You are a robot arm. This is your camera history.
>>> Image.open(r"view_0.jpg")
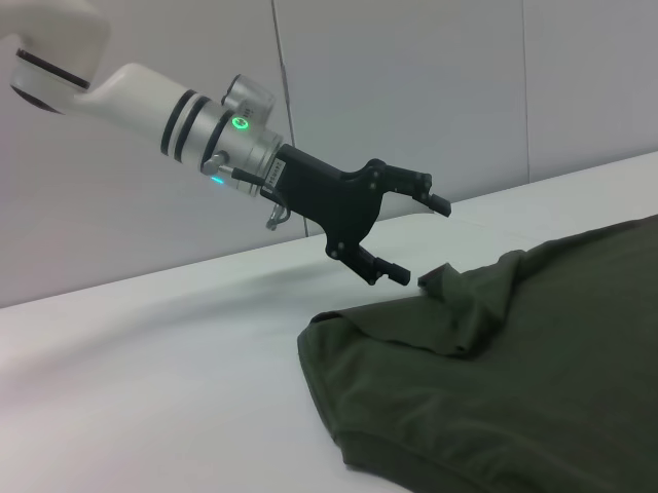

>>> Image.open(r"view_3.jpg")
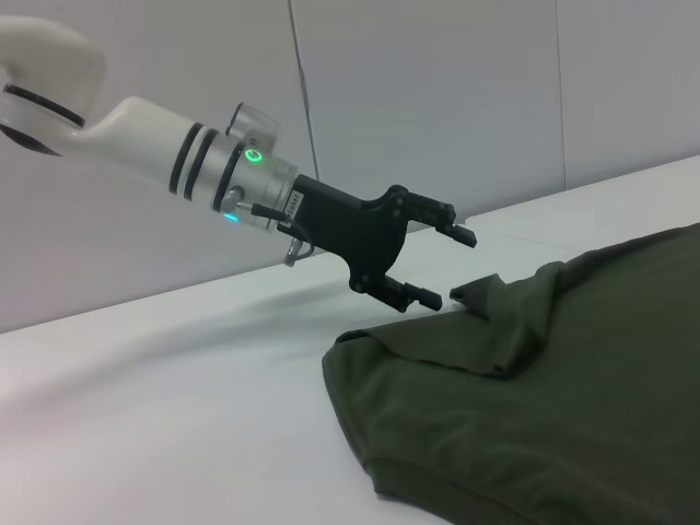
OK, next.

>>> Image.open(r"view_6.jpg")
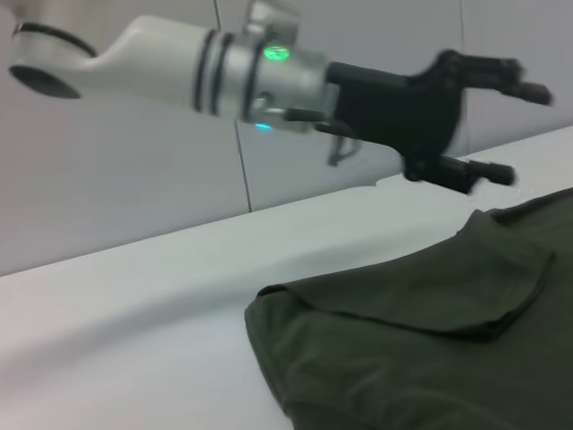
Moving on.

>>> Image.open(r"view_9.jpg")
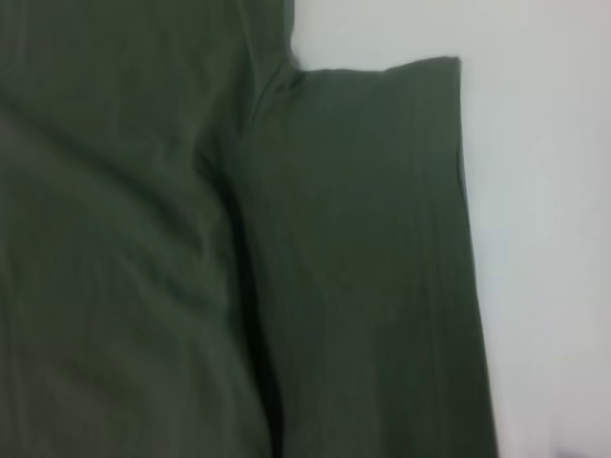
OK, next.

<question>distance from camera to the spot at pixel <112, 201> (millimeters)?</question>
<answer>Looking through the camera, the spot at pixel <112, 201> is about 330 mm away.</answer>
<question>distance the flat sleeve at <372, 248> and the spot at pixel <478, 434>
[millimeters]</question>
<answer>The vector from the flat sleeve at <372, 248> to the spot at pixel <478, 434> has a length of 84 mm.</answer>
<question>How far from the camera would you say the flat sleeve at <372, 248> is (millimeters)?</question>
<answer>Along the camera's viewing axis, the flat sleeve at <372, 248> is 252 mm out.</answer>
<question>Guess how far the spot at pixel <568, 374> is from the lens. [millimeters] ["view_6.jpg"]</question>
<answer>The spot at pixel <568, 374> lies at roughly 356 mm from the camera.</answer>
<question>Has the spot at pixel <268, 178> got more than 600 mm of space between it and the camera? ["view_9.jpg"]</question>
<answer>No.</answer>
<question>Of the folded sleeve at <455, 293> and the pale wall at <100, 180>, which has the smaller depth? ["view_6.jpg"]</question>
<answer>The nearer to the camera, of the folded sleeve at <455, 293> and the pale wall at <100, 180>, is the folded sleeve.</answer>
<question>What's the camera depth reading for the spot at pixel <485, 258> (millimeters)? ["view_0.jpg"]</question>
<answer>The distance from the camera to the spot at pixel <485, 258> is 662 mm.</answer>
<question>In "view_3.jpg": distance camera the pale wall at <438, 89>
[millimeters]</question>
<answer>The estimated depth of the pale wall at <438, 89> from the camera is 868 mm.</answer>
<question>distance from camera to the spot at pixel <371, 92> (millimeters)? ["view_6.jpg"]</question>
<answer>The depth of the spot at pixel <371, 92> is 452 mm.</answer>
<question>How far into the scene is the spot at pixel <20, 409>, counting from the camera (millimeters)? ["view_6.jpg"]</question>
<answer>The depth at the spot at pixel <20, 409> is 425 mm.</answer>
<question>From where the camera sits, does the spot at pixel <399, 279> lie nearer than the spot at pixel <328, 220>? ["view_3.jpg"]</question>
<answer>No.</answer>
